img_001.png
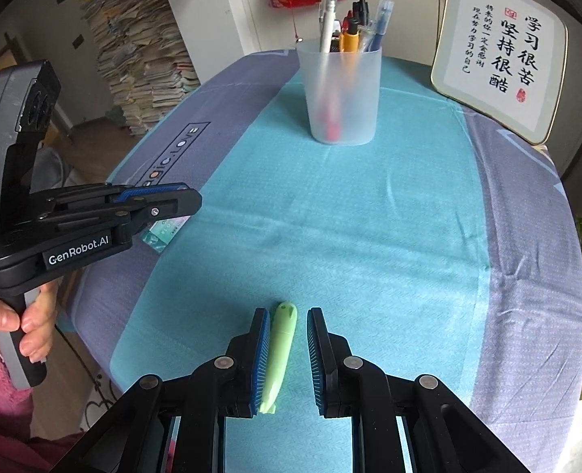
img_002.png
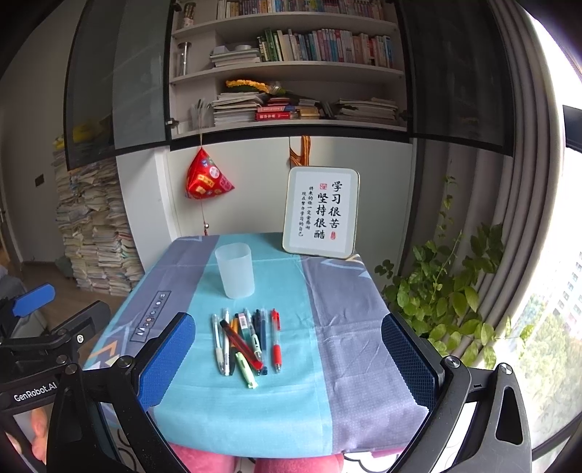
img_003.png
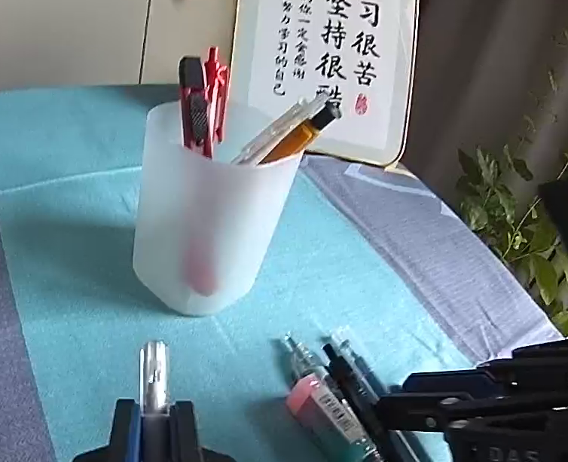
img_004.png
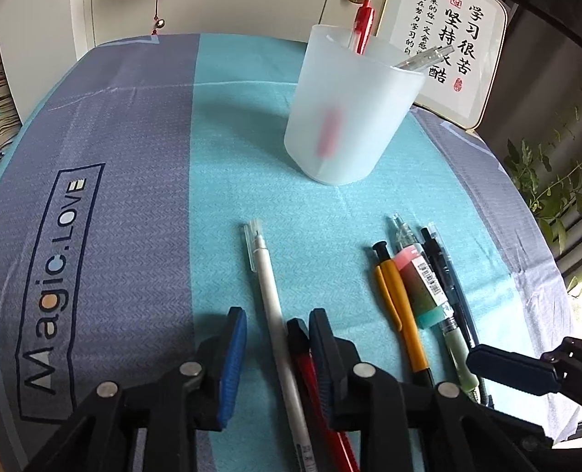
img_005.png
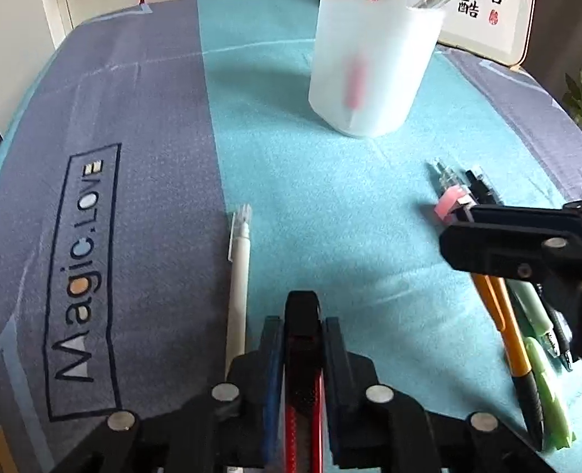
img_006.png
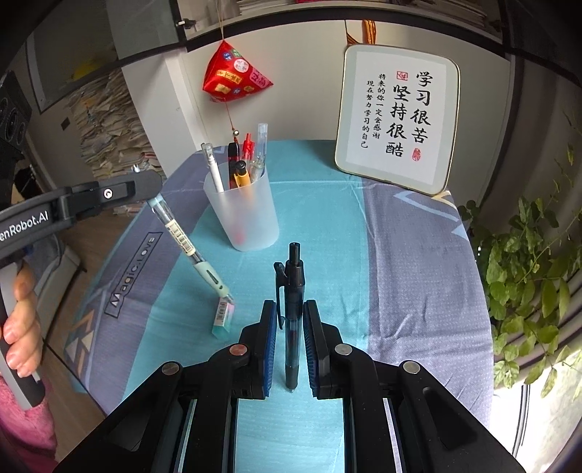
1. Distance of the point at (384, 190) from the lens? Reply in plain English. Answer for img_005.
The camera is separated from the point at (384, 190) by 193 mm.
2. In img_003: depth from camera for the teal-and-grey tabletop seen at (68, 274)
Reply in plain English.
The teal-and-grey tabletop seen at (68, 274) appears at a camera distance of 237 mm.
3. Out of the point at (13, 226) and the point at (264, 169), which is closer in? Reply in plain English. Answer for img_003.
From the camera's viewpoint, the closer of the point at (13, 226) and the point at (264, 169) is the point at (264, 169).
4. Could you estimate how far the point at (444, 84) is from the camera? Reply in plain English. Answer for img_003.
The z-distance from the camera to the point at (444, 84) is 916 mm.
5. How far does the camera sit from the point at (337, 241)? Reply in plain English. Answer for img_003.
The distance between the camera and the point at (337, 241) comes out to 345 mm.
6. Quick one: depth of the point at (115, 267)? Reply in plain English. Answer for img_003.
Measured from the camera, the point at (115, 267) is 252 mm away.
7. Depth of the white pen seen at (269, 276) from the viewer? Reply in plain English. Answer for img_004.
The distance from the camera to the white pen seen at (269, 276) is 139 mm.
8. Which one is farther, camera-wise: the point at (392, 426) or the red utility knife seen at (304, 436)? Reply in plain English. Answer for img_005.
For the point at (392, 426) versus the red utility knife seen at (304, 436), the deeper object is the red utility knife seen at (304, 436).
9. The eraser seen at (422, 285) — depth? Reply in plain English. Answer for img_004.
The eraser seen at (422, 285) sits 145 mm from the camera.
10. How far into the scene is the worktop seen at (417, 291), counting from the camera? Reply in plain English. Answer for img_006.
The range from the camera to the worktop seen at (417, 291) is 211 mm.
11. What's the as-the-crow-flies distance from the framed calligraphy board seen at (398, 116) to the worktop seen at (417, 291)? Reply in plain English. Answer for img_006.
The estimated distance from the worktop seen at (417, 291) to the framed calligraphy board seen at (398, 116) is 260 mm.
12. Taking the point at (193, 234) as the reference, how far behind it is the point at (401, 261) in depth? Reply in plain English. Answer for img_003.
Along the depth axis, the point at (401, 261) lies beyond the point at (193, 234) by 141 mm.
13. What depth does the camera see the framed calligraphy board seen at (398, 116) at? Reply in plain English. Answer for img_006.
Relative to the camera, the framed calligraphy board seen at (398, 116) sits at a depth of 274 mm.
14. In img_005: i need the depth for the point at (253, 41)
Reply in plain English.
The point at (253, 41) is at a depth of 287 mm.
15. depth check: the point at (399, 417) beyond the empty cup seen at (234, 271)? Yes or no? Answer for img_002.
no
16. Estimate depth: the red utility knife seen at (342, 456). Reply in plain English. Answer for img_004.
Looking through the camera, the red utility knife seen at (342, 456) is about 95 mm away.
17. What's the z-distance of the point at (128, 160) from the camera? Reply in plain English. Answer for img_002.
The camera depth at the point at (128, 160) is 731 mm.
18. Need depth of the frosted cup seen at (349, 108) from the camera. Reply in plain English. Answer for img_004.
The estimated depth of the frosted cup seen at (349, 108) from the camera is 144 mm.
